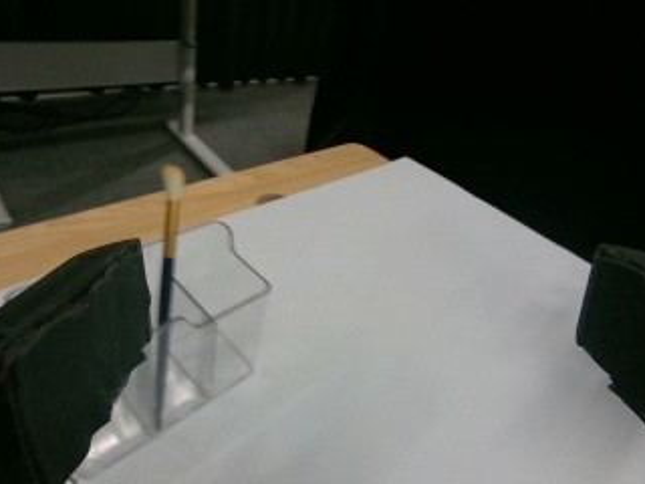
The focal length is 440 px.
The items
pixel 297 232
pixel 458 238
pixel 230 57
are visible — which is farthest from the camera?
pixel 230 57

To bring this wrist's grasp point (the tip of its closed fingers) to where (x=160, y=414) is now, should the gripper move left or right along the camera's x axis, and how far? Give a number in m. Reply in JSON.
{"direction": "left", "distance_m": 0.109}

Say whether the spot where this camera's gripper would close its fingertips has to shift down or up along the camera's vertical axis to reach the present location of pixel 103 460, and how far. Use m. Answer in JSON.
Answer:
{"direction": "down", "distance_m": 0.120}

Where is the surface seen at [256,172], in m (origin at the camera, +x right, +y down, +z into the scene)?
(-0.089, -0.094, 0.596)

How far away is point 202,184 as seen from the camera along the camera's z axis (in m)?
0.55

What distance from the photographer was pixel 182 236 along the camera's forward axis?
27.8cm

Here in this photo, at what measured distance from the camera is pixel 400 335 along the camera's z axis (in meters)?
0.39

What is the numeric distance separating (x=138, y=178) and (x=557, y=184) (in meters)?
1.37

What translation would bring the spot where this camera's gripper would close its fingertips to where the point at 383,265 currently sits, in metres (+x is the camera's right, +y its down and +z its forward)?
(0.055, 0.017, 0.348)

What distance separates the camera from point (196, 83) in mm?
2295

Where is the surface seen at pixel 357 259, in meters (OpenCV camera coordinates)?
(0.037, 0.018, 0.460)

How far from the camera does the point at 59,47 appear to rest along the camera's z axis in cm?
142.4

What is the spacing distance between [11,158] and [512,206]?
1.68m

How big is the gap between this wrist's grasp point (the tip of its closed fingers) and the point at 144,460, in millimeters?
227

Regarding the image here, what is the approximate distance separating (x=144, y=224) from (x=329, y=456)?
1.001 feet

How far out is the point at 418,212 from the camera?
0.56 m

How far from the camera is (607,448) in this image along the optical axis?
0.34 metres

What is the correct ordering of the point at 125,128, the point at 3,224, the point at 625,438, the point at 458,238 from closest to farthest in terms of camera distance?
the point at 625,438 → the point at 458,238 → the point at 3,224 → the point at 125,128

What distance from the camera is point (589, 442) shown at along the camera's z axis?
13.37 inches

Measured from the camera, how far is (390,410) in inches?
12.84

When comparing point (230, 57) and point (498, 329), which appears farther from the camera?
point (230, 57)

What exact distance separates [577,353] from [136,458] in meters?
0.39

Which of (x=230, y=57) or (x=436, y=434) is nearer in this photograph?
(x=436, y=434)

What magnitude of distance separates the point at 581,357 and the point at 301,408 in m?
0.28

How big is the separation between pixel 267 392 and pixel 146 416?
0.284 ft

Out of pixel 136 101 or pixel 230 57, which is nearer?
pixel 136 101

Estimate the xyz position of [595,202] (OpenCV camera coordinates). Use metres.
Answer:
(0.637, -0.092, 1.013)
